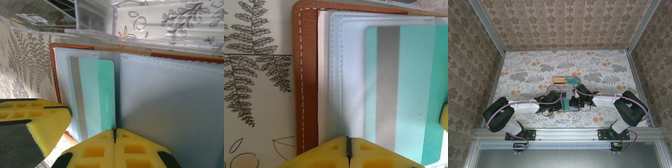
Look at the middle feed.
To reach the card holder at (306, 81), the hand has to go left.
